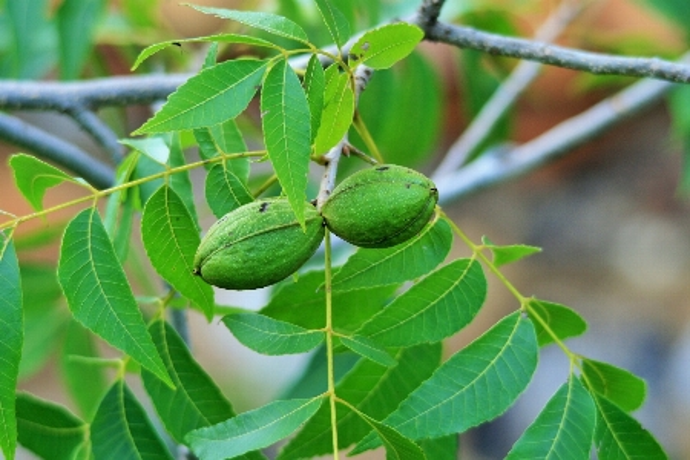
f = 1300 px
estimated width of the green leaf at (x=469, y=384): 2 centimeters
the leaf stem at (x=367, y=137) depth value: 46 centimeters
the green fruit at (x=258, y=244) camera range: 39 centimeters
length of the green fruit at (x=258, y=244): 4 centimeters
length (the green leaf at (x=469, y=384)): 7 centimeters
